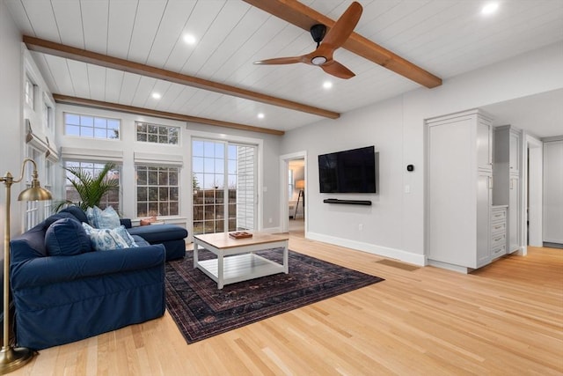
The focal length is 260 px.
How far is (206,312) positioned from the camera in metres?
2.48

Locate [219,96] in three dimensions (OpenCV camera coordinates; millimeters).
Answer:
(-1024, -1510, 4363)

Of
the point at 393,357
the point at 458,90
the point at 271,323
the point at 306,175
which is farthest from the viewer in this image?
the point at 306,175

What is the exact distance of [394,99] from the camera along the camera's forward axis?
14.3 feet

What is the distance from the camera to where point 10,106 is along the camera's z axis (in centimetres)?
239

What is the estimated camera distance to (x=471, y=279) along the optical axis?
3.39 m

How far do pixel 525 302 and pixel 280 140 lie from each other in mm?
5635

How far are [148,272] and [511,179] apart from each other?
5601 mm

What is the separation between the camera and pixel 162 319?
2.36m

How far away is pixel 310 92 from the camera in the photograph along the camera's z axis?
4.23 m

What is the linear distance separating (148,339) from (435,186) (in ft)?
13.1

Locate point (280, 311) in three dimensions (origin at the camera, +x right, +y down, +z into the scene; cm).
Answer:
(-1, 117, 251)

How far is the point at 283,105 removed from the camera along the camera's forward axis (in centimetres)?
456

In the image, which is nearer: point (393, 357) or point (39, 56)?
point (393, 357)

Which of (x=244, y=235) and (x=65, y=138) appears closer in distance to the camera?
(x=244, y=235)

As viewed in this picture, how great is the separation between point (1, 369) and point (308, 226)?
16.9 ft

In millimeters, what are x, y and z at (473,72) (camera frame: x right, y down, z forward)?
(2491, -1493, 3426)

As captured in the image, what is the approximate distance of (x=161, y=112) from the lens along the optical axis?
5.17 meters

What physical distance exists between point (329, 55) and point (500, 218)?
158 inches

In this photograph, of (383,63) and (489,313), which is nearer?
(489,313)

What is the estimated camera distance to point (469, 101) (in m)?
3.48

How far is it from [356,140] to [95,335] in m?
4.66

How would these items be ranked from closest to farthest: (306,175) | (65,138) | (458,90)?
(458,90)
(65,138)
(306,175)
